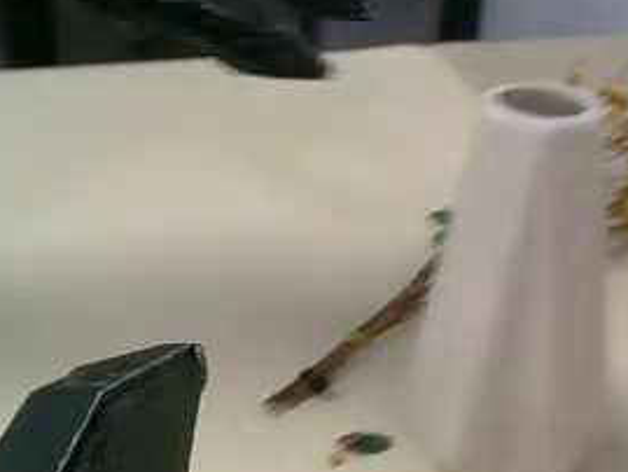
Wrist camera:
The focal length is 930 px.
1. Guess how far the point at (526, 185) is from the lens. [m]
Estimated at 0.292 m.
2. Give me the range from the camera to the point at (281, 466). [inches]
The point at (281, 466) sits about 14.2 in away.
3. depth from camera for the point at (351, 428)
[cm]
38.1 cm, roughly.
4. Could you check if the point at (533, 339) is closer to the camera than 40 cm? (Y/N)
Y
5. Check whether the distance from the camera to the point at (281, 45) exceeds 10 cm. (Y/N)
Y
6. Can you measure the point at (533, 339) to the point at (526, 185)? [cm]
Around 5.5 cm.
